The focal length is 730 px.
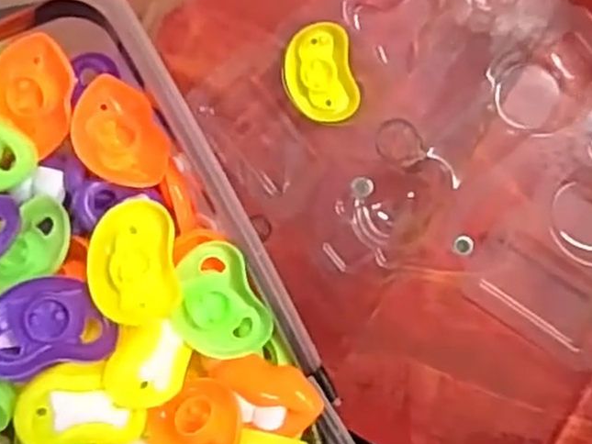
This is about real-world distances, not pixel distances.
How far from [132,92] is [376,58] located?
5.53 inches

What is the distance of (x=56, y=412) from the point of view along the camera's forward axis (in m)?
0.26

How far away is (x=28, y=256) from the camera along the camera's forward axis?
26.7 centimetres

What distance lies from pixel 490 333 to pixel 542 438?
0.193 ft

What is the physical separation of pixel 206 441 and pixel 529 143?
0.21m

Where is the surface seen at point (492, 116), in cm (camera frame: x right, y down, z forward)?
(9.7, -5.2, 36.0)

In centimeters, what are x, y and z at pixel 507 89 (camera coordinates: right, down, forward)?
(10.5, -6.6, 36.3)

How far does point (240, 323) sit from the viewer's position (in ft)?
0.92

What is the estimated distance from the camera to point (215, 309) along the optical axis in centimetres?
27.4

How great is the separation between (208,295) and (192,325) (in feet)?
0.04

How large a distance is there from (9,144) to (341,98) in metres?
0.16

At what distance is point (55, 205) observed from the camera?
275mm

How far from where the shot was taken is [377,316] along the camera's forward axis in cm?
36.4

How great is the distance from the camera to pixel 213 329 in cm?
27.6

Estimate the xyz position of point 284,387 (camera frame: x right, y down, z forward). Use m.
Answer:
(-0.004, 0.062, 0.273)

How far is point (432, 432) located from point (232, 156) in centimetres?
17.0

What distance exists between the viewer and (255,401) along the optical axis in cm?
27.2

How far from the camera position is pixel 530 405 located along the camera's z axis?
362 mm
